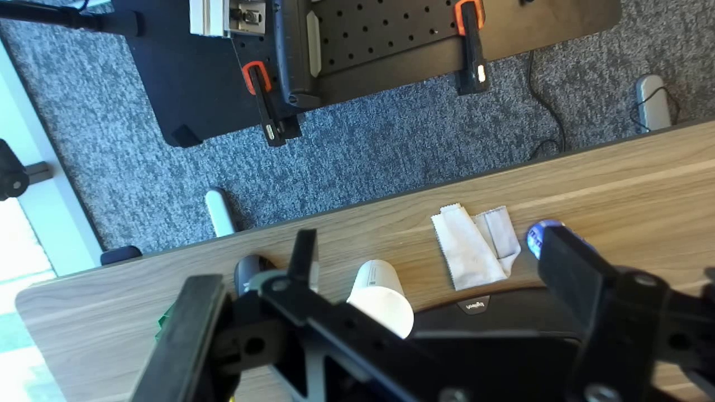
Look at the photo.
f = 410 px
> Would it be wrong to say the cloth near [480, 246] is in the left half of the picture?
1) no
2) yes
2) yes
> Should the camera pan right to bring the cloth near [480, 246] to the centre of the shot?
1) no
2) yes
2) yes
